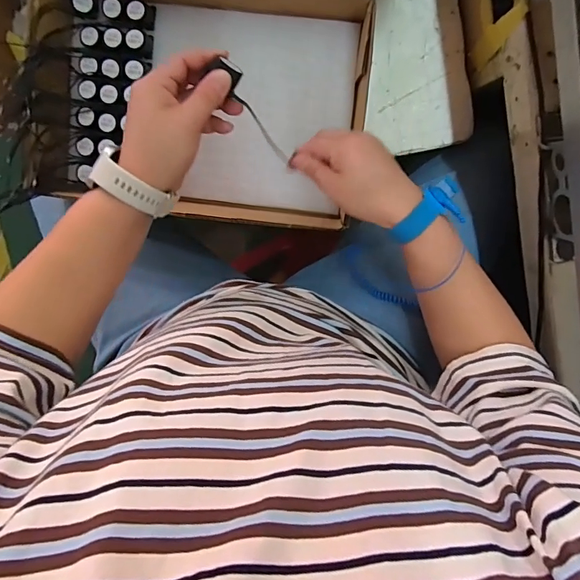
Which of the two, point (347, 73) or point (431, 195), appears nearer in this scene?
point (431, 195)

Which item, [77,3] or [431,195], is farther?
[77,3]

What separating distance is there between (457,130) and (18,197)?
497 mm

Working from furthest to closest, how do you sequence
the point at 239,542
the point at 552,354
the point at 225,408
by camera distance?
the point at 552,354 → the point at 225,408 → the point at 239,542

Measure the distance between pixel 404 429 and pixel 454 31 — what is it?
1.448ft

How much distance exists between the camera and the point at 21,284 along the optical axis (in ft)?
1.051

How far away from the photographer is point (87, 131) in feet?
1.562

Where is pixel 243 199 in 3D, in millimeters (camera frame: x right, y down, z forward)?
(-58, -117, 528)

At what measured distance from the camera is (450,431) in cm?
28.3

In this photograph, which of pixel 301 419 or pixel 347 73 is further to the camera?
pixel 347 73

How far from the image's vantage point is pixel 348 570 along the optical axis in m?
0.203

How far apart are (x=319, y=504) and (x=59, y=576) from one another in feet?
0.358

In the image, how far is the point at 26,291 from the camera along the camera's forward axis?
32.0cm

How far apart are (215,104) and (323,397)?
0.739 ft

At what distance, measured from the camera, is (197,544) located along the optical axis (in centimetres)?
20.0

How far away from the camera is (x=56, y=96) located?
18.38 inches

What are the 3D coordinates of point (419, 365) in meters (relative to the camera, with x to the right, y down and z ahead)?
(0.136, 0.075, 0.457)

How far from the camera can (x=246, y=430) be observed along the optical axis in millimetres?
244

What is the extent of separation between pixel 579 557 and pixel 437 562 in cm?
6.4

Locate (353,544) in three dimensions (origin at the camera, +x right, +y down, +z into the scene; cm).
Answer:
(2.9, 11.2, 21.0)

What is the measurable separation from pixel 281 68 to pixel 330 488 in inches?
16.56

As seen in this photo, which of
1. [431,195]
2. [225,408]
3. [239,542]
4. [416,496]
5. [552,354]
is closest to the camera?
[239,542]

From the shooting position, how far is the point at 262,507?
214 millimetres
